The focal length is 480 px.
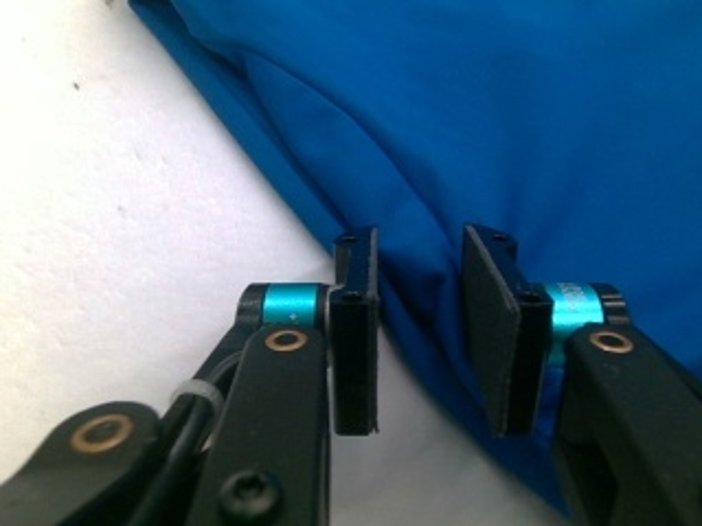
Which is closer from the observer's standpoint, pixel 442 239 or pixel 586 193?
pixel 442 239

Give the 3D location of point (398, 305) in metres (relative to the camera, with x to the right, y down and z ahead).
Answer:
(0.010, 0.009, 0.101)

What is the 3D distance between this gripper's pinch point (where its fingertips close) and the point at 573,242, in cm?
4.3

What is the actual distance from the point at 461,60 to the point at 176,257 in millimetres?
111

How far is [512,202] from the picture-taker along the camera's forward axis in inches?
4.93

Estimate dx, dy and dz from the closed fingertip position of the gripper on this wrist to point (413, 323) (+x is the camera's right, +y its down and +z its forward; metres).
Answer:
(-0.004, 0.006, -0.011)

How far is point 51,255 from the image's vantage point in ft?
0.382

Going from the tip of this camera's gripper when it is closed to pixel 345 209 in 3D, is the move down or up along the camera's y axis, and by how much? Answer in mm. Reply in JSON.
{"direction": "up", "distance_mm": 19}

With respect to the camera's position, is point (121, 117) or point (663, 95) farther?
point (663, 95)

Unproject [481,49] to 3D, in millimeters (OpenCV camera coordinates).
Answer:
(45, -73, 159)

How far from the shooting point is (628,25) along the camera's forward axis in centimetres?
17.4

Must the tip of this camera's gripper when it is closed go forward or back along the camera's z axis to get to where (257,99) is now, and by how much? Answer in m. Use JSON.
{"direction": "forward", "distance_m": 0.022}

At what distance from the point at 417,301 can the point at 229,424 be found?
5.4 cm

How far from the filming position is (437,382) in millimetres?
95

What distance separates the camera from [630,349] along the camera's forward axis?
68 mm

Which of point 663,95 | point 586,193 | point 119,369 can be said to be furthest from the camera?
point 663,95

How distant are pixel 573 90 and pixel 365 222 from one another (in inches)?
3.78

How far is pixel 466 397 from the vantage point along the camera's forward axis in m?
0.094

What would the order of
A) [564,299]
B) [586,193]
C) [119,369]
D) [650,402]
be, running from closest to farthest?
[650,402] → [564,299] → [119,369] → [586,193]

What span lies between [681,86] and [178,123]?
171 mm

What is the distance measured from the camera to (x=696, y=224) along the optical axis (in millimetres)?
128

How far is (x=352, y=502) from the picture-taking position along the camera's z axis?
98mm

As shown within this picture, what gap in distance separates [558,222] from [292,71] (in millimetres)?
83

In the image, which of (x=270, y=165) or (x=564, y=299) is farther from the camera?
(x=270, y=165)

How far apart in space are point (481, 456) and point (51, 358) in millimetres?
91

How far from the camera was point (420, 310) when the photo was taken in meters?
0.102

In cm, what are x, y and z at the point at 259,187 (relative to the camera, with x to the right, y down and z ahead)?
(-2.4, -2.0, 12.6)
